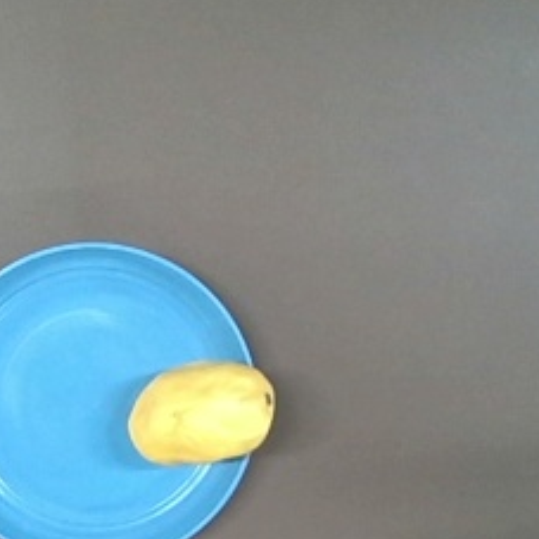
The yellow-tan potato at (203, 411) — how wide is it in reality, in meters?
0.059 m
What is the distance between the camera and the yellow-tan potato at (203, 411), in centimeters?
51.6 cm
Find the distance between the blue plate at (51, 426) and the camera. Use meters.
0.579 m
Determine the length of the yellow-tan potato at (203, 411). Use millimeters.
84 mm
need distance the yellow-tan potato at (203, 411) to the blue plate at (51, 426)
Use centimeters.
11.2 cm
